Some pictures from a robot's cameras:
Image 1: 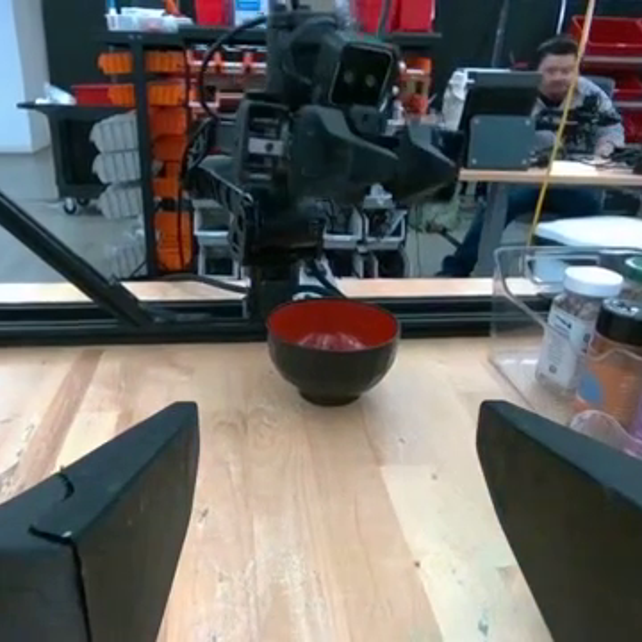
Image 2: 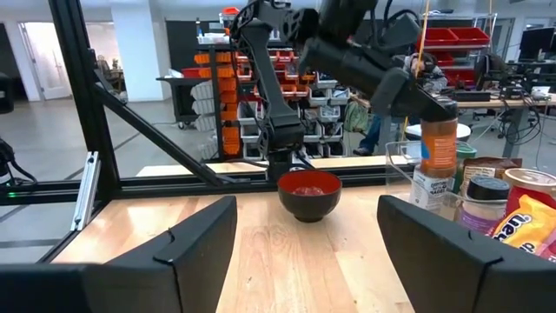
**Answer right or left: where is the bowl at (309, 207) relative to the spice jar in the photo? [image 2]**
left

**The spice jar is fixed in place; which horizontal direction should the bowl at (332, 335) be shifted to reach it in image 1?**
right

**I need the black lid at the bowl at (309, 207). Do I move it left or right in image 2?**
left

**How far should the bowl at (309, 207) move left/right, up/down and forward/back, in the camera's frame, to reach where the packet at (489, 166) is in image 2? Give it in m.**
0.271 m to the right, 0.069 m up, 0.042 m back

